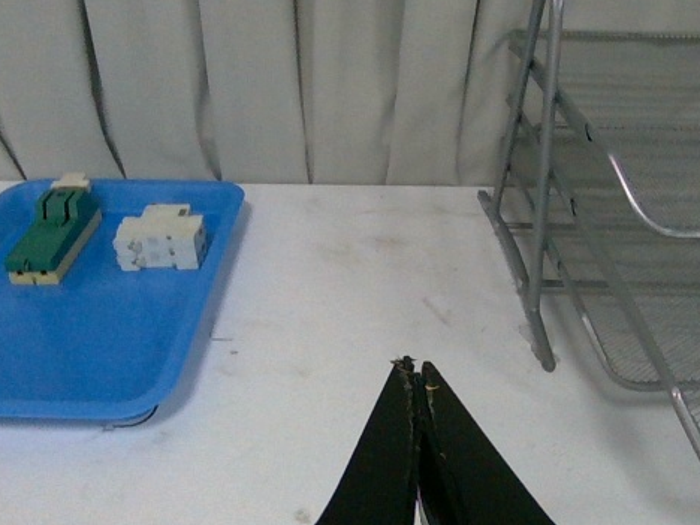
Relative to the camera, what is the 3D location of the white component? Give three values in centimetres along the axes x right, y down, z forward. -17.6, 0.2, 55.1
